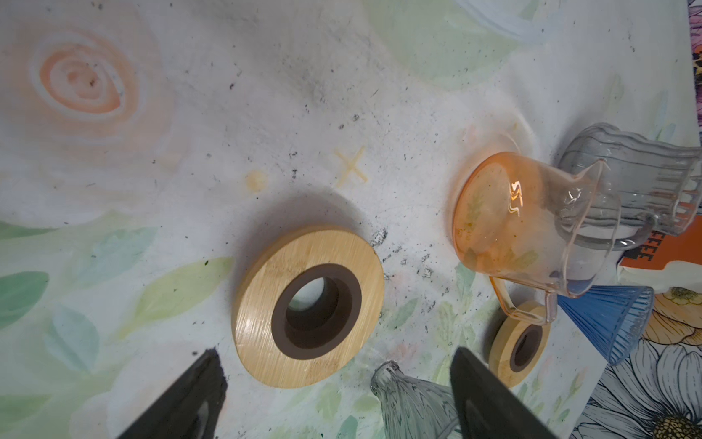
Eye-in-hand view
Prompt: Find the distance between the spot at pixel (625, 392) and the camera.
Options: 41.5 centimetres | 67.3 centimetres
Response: 67.3 centimetres

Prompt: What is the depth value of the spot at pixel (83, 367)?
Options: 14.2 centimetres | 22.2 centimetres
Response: 14.2 centimetres

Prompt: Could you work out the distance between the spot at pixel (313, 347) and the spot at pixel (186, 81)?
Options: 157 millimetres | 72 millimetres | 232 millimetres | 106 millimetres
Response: 157 millimetres

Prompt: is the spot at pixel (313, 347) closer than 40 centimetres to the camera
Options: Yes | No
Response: Yes

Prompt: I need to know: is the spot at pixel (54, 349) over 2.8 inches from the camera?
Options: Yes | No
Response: Yes

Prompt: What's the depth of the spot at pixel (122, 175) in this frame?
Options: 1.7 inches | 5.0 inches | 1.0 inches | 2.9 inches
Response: 5.0 inches

